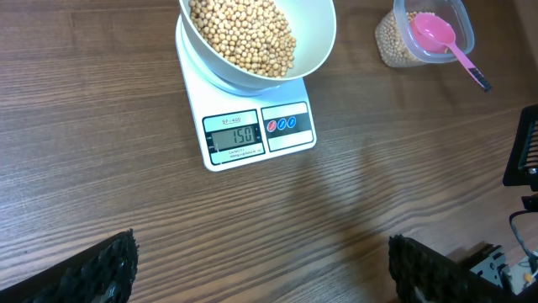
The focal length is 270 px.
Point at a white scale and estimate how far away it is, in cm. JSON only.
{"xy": [253, 123], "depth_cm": 32.6}
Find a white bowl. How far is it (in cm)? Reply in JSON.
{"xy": [311, 15], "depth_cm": 31.8}
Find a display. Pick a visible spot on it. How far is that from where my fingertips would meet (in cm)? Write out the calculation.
Where the fingertips would meet: at (267, 248), depth ≈ 9.5 cm
Display: at (236, 137), depth ≈ 31.7 cm
Forward = object depth − fingertip depth = 31.7 − 9.5 = 22.2 cm
Right of the fingertips ≈ -3.8 cm
Down from the fingertips ≈ -5.0 cm
Straight-line distance = √(forward² + right² + down²) = √(22.2² + (-3.8)² + (-5.0)²) = 23.1 cm
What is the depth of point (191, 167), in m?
0.308
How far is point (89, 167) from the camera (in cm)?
27.0
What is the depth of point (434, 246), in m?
0.437
